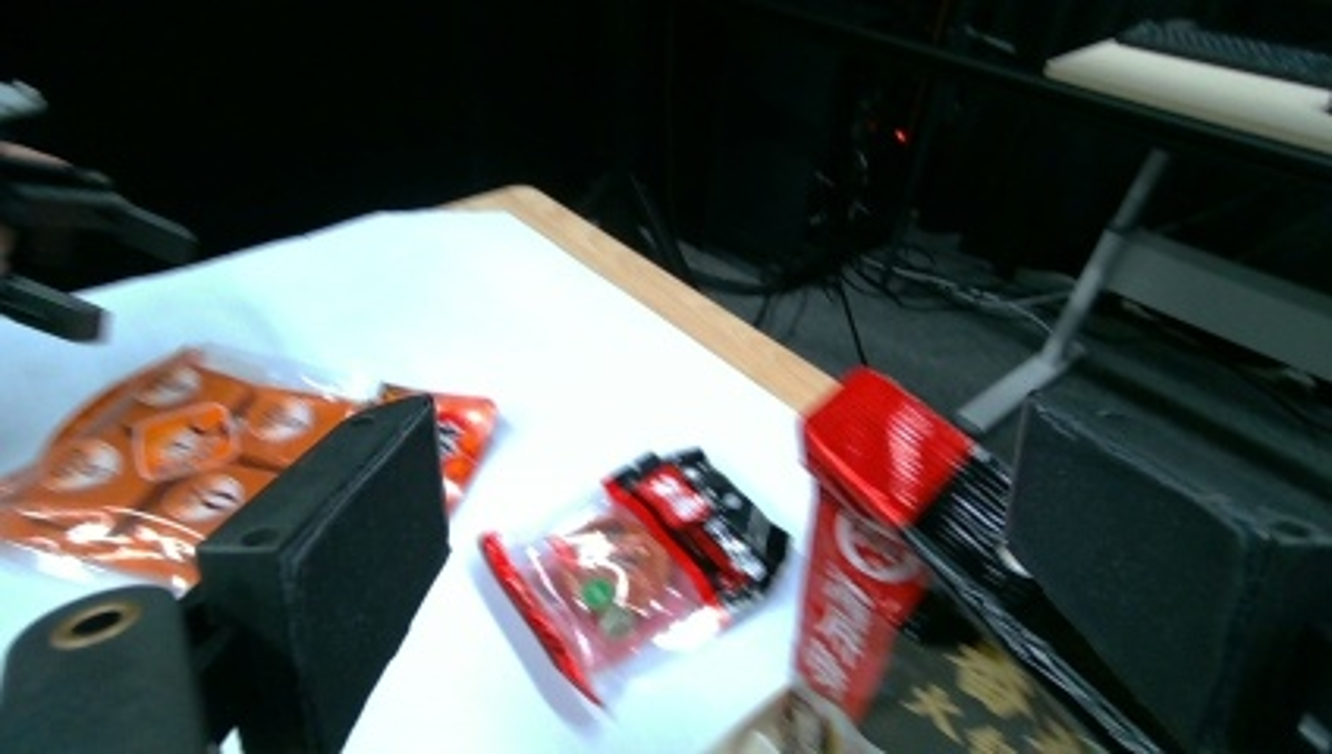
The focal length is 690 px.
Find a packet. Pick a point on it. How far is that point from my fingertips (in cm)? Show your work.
Where the fingertips would meet: pixel (719, 417), depth ≈ 11.2 cm
Packet: pixel (655, 563), depth ≈ 37.2 cm
Ahead = object depth - fingertip depth = 37.2 - 11.2 = 26.0 cm
Right of the fingertips ≈ -1.4 cm
Down from the fingertips ≈ 9.5 cm
Total distance = √(ahead² + right² + down²) = √(26.0² + (-1.4)² + 9.5²) = 27.7 cm
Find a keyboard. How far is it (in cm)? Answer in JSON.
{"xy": [1280, 61], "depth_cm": 106.1}
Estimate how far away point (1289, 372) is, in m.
1.658
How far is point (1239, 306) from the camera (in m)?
1.346
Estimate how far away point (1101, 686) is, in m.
0.146
